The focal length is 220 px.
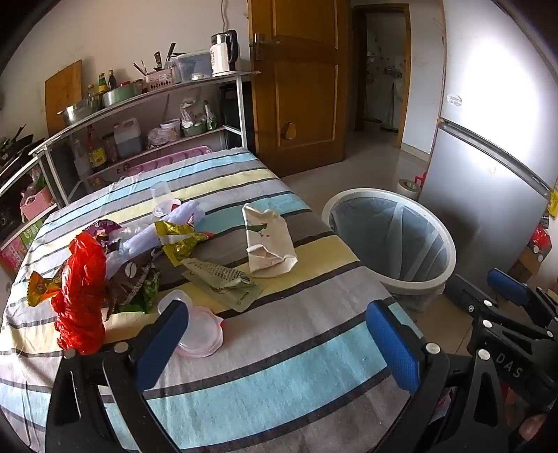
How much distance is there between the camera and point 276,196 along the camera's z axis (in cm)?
30.1

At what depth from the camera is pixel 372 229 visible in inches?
16.63

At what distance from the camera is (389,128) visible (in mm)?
2835

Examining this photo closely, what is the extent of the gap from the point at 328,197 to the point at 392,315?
48.21 inches

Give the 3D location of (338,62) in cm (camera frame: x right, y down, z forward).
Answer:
(43.9, -123.2, 106.7)

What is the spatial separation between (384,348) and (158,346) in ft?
0.316

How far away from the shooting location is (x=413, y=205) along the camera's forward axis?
361 millimetres

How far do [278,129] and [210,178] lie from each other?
1033 millimetres

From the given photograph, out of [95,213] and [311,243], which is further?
[95,213]

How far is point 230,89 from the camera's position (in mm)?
1127

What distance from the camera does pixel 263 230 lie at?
0.702 feet

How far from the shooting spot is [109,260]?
0.552 ft

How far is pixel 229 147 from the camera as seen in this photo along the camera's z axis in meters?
1.326

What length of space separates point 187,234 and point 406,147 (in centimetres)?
269.5

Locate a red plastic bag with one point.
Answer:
[81,292]

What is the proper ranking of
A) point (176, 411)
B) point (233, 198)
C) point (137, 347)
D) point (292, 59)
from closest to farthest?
point (137, 347), point (176, 411), point (233, 198), point (292, 59)

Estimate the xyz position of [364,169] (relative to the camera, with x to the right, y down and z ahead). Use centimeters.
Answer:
(72.8, -57.3, 158.1)

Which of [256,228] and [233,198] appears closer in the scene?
[256,228]

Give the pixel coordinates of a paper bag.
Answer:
(268, 240)
